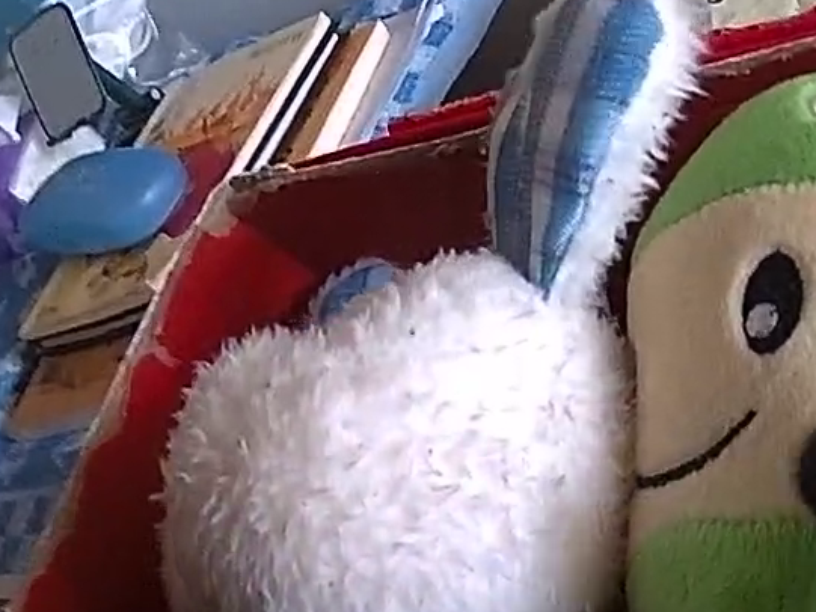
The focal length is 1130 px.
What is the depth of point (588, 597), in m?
0.14
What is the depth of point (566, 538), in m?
0.14
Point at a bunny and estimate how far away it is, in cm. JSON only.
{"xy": [400, 484], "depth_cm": 13.7}
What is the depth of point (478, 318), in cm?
15.1
